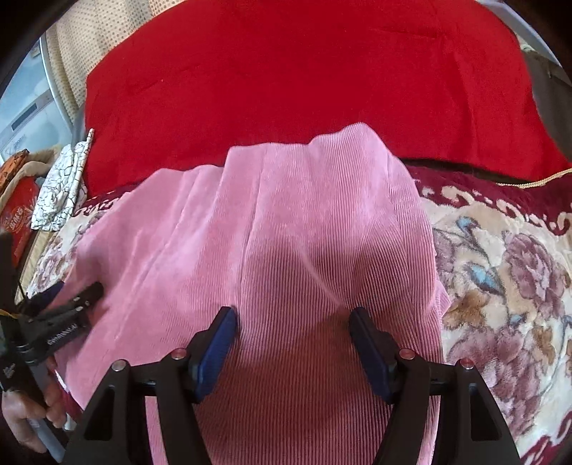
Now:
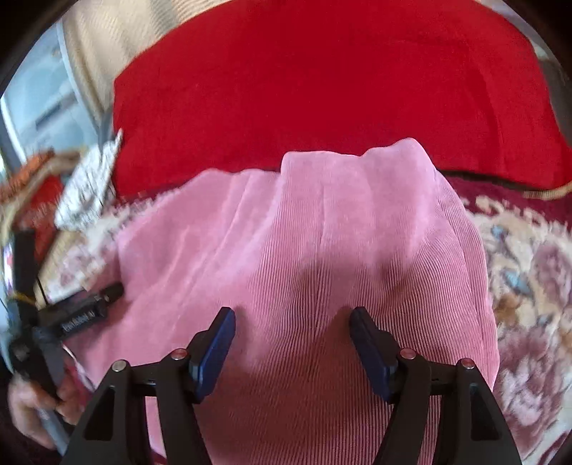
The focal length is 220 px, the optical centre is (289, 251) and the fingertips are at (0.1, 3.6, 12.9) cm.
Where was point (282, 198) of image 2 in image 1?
[221, 195]
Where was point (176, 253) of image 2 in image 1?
[131, 254]
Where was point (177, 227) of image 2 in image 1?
[133, 228]
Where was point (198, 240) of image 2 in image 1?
[149, 241]
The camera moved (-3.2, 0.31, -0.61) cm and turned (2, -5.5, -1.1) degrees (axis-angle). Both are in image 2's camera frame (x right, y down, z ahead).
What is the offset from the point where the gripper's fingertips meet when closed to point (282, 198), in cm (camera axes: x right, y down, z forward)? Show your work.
Match in image 1: (221, 195)
Lens distortion: too large to triangulate
Estimated depth ~ 15.7 cm
Right of the camera = (x - centre x) * depth / focal length = (282 - 289) * 15.7 / 220 = -0.5 cm
Down from the camera = (y - centre y) * depth / focal length = (198 - 251) * 15.7 / 220 = -3.8 cm
Offset = (right, down, depth) - fingertips = (-0.5, -3.8, 15.7) - (0.1, 3.6, 12.9) = (-0.6, -7.4, 2.8) cm
Is that point where the fingertips would close? no
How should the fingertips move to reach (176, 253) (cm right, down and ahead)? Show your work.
Match in image 1: (131, 254)
Lens distortion: too large to triangulate
Estimated depth ~ 17.0 cm
Right of the camera ~ -9.7 cm
Down from the camera ~ 0.1 cm
Offset = (right, down, depth) - fingertips = (-9.7, 0.1, 17.0) - (0.1, 3.6, 12.9) = (-9.8, -3.5, 4.1) cm
Is that point where the fingertips would close? no
